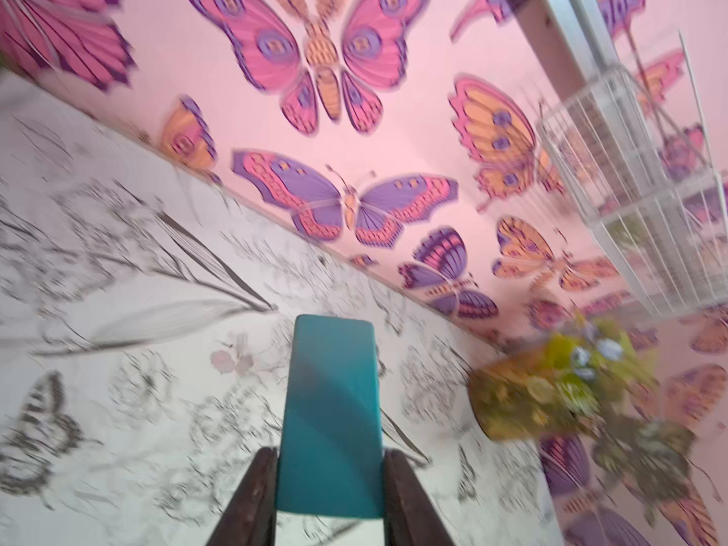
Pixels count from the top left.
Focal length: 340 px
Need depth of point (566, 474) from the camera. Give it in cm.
85.7 centimetres.
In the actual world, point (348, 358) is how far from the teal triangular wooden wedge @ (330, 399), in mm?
15 millimetres.
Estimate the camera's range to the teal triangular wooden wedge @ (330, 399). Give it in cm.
10.3 centimetres.
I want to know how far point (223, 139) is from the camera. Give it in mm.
421 millimetres.
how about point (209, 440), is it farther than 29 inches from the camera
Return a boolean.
False
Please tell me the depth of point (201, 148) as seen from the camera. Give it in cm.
42.7 centimetres.
